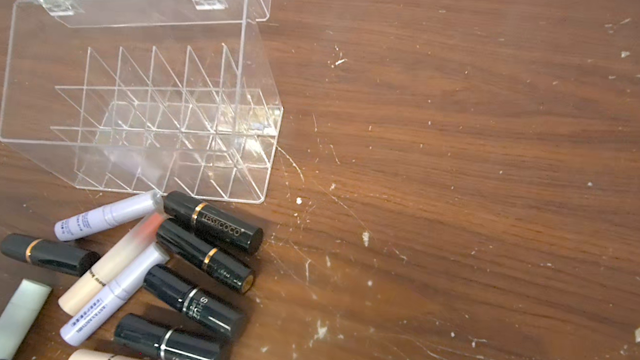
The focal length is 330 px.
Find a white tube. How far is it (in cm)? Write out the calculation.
Location: (132, 208)
Edge pixels: (55, 234), (161, 198)
Span in the image = sqrt((161 - 55)^2 + (234 - 198)^2) = 112 px
Real span ≈ 8.8 cm
Depth = focal length * real span / span in the image = 330 * 8.8 / 112 = 25.9 cm
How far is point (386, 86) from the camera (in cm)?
29.9
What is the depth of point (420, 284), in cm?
22.8
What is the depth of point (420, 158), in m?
0.266
